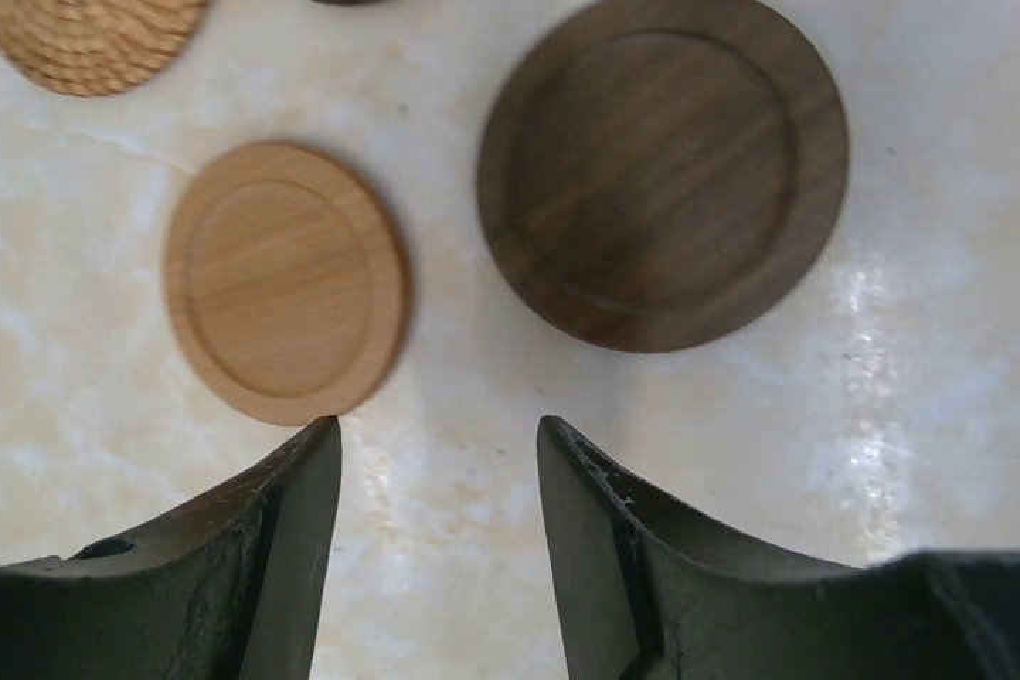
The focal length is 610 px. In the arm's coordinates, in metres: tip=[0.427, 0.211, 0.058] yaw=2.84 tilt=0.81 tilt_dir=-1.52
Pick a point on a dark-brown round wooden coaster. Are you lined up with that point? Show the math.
Dark-brown round wooden coaster: pixel (662, 170)
Where the gripper would land, going straight down: (484, 397)
Gap right in the picture ≈ 0.048 m
Gap up in the picture ≈ 0.063 m
Picture right, in the arm's axes = (cos(yaw), sin(yaw)) = (cos(2.84), sin(2.84)) = (-0.955, 0.297)
Picture up, in the arm's axes = (-sin(yaw), cos(yaw)) = (-0.297, -0.955)
Move = gap right × picture right + gap up × picture up = 0.048 × (-0.955, 0.297) + 0.063 × (-0.297, -0.955) = (-0.065, -0.046) m
Target = tip + move = (0.427, 0.211) + (-0.065, -0.046) = (0.362, 0.165) m
Distance to move = √((-0.065)² + (-0.046)²) = 0.080 m
Lined up (within 0.02 m)? 0.080 ≥ 0.02, so no
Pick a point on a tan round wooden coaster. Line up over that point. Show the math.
Tan round wooden coaster: pixel (285, 284)
Where the gripper would land, going straight down: (484, 397)
Gap right in the picture ≈ -0.065 m
Gap up in the picture ≈ 0.033 m
Picture right, in the arm's axes = (cos(yaw), sin(yaw)) = (cos(2.84), sin(2.84)) = (-0.955, 0.297)
Picture up, in the arm's axes = (-sin(yaw), cos(yaw)) = (-0.297, -0.955)
Move = gap right × picture right + gap up × picture up = -0.065 × (-0.955, 0.297) + 0.033 × (-0.297, -0.955) = (0.052, -0.051) m
Target = tip + move = (0.427, 0.211) + (0.052, -0.051) = (0.479, 0.160) m
Distance to move = √(0.052² + (-0.051)²) = 0.073 m
Lined up already (within 0.02 m)? 0.073 ≥ 0.02, so no
